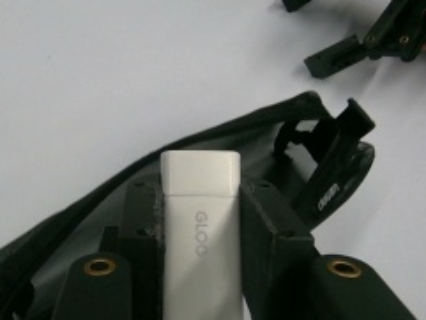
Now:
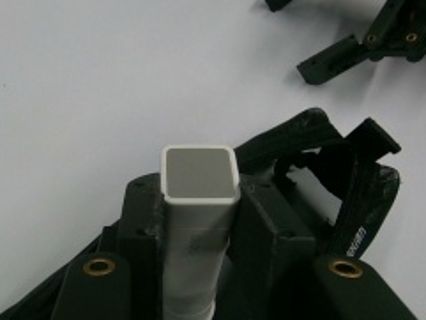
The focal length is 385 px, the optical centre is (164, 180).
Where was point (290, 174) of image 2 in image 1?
[288, 151]
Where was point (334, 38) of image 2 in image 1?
[341, 38]
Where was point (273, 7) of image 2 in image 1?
[289, 8]
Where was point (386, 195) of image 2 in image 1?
[362, 166]
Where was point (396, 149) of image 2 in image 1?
[371, 126]
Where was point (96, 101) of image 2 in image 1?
[124, 79]
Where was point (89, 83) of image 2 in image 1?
[119, 64]
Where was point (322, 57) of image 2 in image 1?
[326, 53]
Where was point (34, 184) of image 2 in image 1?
[68, 143]
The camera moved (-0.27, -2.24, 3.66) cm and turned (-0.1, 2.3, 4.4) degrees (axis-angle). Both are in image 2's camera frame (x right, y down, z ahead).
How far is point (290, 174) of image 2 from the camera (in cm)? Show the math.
Same point in image 1: (288, 151)
Lens distortion: small
With the camera's turn undone = (288, 151) rotated by (0.1, -2.3, -4.4) degrees = (269, 142)
Disparity in y = 142 − 174 = -32 px
Pixels from centre = 142 − 180 = -38 px
Depth = (focal length × move down − pixels from centre × move ahead) ÷ disparity = (385 × (-2.24) − (-38) × 3.66) ÷ (-32) = (-862.4 − (-139.08)) ÷ (-32) = -723.32 ÷ (-32) = 22.6 cm
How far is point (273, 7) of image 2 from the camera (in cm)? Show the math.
Same point in image 1: (289, 8)
Lens distortion: small
With the camera's turn undone = (289, 8) rotated by (0.1, -2.3, -4.4) degrees = (259, 1)
Disparity in x = 259 − 273 = -14 px
Pixels from centre = 259 − 164 = 95 px
Depth = (focal length × move right − pixels from centre × move ahead) ÷ disparity = (385 × (-0.27) − 95 × 3.66) ÷ (-14) = (-103.95 − 347.7) ÷ (-14) = -451.65 ÷ (-14) = 32.3 cm
